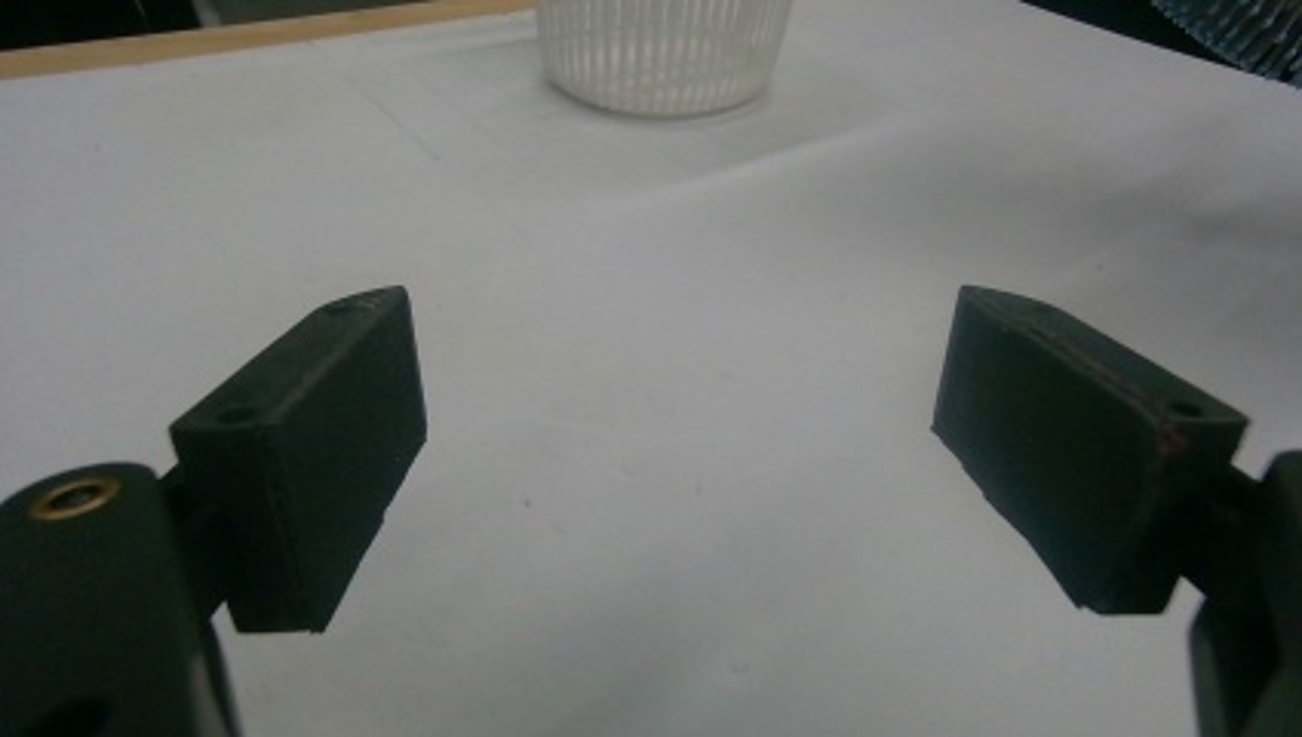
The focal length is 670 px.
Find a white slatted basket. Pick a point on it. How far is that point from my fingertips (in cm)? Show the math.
Where the fingertips would meet: pixel (681, 340), depth ~ 10.8 cm
White slatted basket: pixel (652, 56), depth ~ 30.1 cm
Ahead = object depth - fingertip depth = 30.1 - 10.8 = 19.3 cm
Right of the fingertips ~ -0.4 cm
Down from the fingertips ~ -13.7 cm
Distance = sqrt(ahead**2 + right**2 + down**2) = sqrt(19.3**2 + (-0.4)**2 + (-13.7)**2) = 23.7 cm
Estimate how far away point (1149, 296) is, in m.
0.26
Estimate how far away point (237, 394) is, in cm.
7.2
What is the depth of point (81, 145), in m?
0.26
